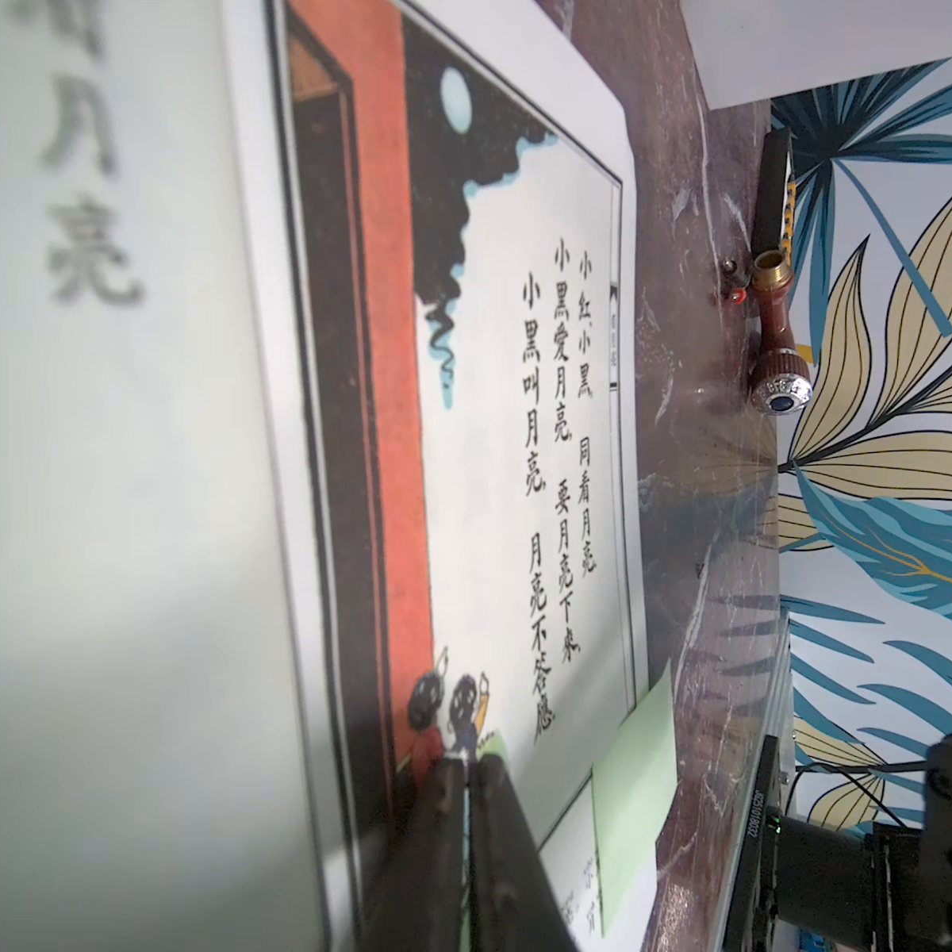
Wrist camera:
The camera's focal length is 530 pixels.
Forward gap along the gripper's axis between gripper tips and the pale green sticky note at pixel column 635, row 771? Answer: Around 6.3cm
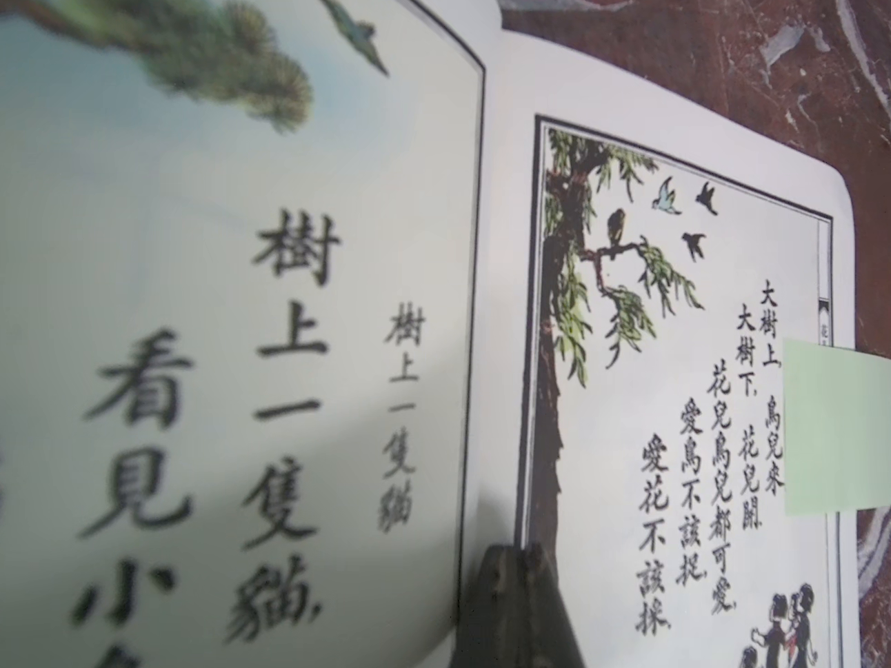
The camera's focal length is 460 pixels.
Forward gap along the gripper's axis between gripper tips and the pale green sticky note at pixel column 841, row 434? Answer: Around 6.7cm
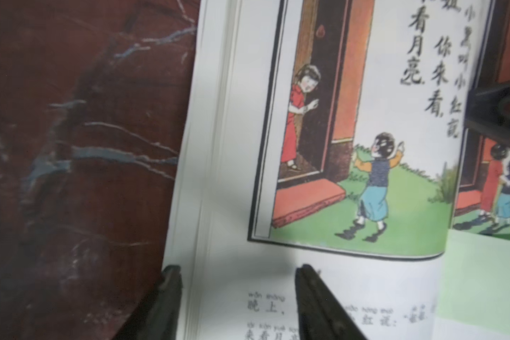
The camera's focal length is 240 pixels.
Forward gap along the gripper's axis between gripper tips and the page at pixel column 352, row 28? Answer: Around 4.6cm
